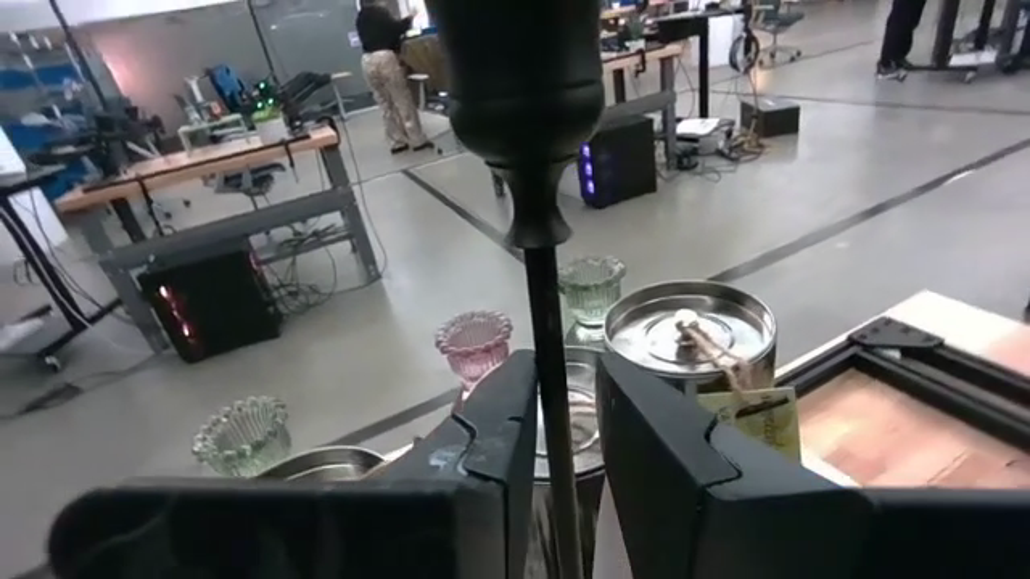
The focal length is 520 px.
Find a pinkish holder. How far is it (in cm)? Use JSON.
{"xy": [475, 348], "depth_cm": 25.8}
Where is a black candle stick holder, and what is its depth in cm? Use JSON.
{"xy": [525, 113], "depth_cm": 8.2}
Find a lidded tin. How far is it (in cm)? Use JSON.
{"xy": [694, 340], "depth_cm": 23.5}
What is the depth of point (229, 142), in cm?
269.0
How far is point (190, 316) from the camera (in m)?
2.54
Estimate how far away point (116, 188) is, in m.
2.40
